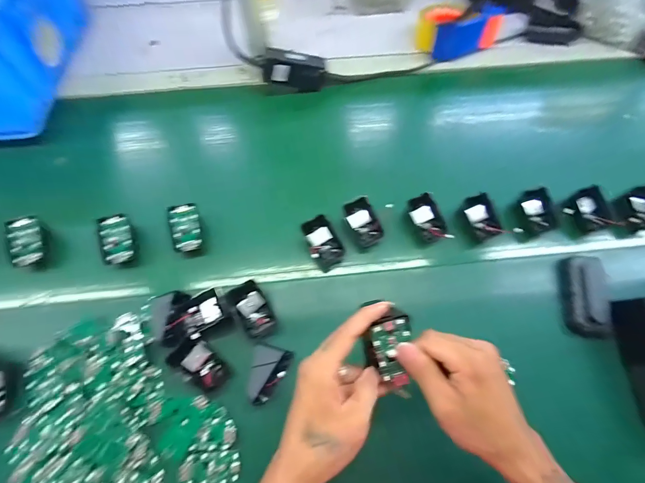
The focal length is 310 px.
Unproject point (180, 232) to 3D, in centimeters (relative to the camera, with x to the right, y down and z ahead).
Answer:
(-20.5, -1.3, 44.7)

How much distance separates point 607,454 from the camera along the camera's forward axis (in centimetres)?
40.1

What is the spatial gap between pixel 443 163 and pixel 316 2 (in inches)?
29.07

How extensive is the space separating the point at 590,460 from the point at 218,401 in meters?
0.50

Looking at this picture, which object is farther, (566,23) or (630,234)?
(566,23)

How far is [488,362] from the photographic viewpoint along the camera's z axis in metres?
0.25

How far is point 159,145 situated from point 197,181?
150 mm

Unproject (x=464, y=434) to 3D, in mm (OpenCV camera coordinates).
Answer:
(112, 152, 244)

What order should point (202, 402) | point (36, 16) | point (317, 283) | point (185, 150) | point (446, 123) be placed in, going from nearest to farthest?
1. point (202, 402)
2. point (317, 283)
3. point (36, 16)
4. point (185, 150)
5. point (446, 123)

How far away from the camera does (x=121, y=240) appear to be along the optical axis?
446mm

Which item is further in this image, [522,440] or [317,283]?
[317,283]

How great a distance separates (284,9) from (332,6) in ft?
0.40

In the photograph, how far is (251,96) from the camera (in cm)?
97.0

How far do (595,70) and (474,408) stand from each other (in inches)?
36.08

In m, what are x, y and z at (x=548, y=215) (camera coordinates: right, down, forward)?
(0.341, -0.039, 0.467)

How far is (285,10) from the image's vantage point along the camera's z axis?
62.6 centimetres

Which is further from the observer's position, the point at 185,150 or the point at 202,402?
the point at 185,150

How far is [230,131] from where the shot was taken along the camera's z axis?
3.268ft

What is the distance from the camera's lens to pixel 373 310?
0.27 m

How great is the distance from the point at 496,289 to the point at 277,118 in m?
0.82

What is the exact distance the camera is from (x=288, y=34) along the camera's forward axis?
0.65 meters

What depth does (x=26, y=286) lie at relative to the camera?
589 millimetres

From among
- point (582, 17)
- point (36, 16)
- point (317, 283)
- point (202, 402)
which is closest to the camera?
point (202, 402)
